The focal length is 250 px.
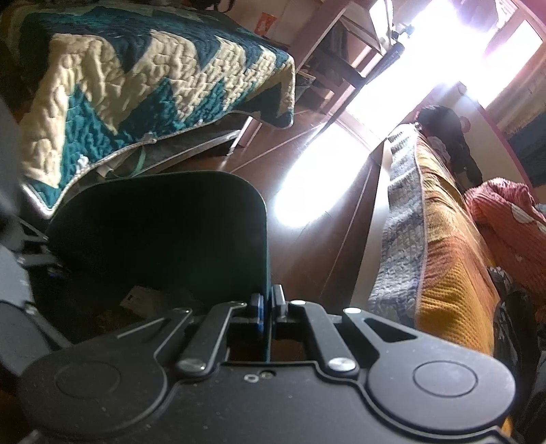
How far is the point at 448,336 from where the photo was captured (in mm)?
195

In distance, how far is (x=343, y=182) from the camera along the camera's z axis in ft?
3.643

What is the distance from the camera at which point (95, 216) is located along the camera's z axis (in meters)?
0.202

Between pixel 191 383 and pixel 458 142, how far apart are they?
5.236 feet

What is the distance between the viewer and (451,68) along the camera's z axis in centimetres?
106.8

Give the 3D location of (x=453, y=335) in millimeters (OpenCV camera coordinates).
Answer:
(191, 106, 193)

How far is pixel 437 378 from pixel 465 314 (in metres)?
0.243

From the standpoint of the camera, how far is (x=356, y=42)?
1345 mm

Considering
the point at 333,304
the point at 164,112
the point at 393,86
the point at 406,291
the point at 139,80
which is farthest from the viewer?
the point at 393,86

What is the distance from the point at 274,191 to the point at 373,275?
18.18 inches

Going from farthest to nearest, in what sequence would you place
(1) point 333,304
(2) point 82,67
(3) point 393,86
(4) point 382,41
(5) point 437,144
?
(3) point 393,86, (5) point 437,144, (4) point 382,41, (1) point 333,304, (2) point 82,67

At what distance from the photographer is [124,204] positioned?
20.3 centimetres

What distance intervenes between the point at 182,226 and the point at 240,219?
0.058 m

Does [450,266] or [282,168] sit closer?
[450,266]

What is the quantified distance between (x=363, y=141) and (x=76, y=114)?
1.772 meters

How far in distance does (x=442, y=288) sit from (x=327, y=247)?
1.761ft

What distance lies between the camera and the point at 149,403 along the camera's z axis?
0.040 meters

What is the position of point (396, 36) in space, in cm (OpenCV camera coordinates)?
(61.6, -93.0, 81.9)

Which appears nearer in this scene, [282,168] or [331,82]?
[282,168]

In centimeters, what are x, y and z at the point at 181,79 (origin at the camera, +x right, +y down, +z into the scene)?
(-12.3, -21.8, 30.2)

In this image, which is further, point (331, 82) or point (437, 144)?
point (331, 82)

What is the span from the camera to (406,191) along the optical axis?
0.569m

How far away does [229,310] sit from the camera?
0.091 m
